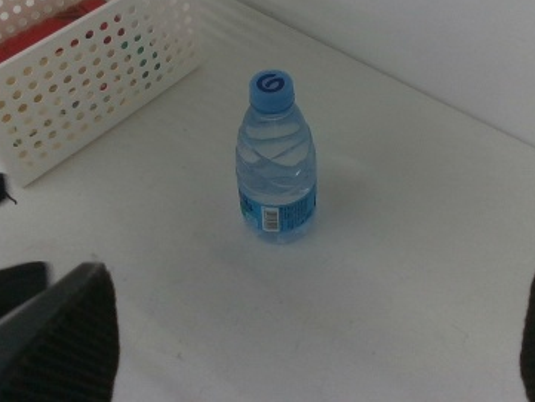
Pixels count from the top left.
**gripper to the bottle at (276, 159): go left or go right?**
left

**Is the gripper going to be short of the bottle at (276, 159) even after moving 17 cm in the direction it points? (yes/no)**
yes

